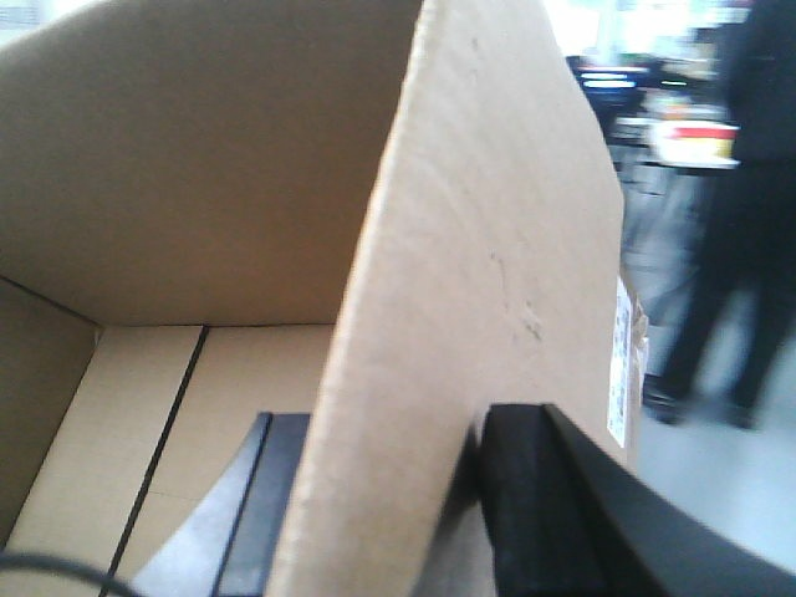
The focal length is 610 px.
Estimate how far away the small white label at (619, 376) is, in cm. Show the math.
Physical size ≈ 6.7 cm
Edges: (615, 437), (626, 289)
Apparent size = √((626 − 615)² + (437 − 289)²) = 148 px
Depth = focal length × physical size ÷ apparent size = 610 × 6.7 ÷ 148 = 27.6 cm
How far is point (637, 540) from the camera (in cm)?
6.5
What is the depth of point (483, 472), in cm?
9.3
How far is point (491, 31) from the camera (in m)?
0.123
